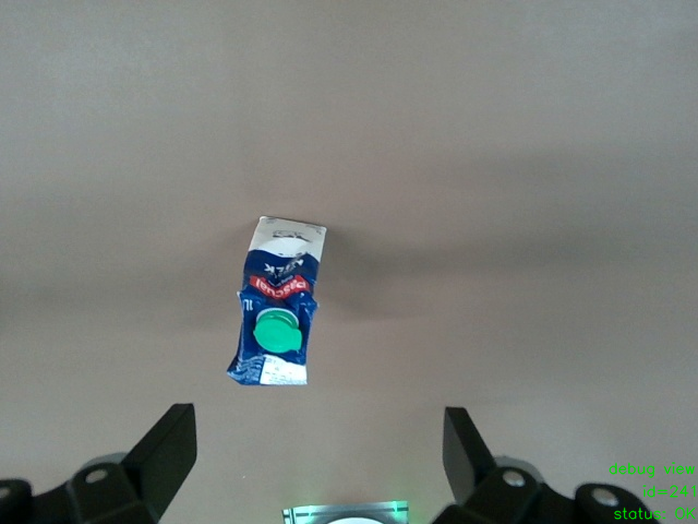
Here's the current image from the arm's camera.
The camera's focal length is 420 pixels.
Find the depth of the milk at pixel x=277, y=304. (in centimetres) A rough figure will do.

around 32 cm

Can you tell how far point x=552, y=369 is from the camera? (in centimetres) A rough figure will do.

around 57 cm

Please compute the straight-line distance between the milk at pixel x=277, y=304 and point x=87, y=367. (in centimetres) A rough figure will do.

around 38 cm

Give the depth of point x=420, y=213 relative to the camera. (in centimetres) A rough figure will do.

around 48 cm

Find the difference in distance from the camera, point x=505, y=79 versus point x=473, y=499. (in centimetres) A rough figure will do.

around 33 cm

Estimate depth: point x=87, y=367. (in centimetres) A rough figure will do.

around 55 cm

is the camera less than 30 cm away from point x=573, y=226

nope

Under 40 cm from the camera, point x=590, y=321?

nope

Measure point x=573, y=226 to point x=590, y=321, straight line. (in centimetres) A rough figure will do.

around 14 cm

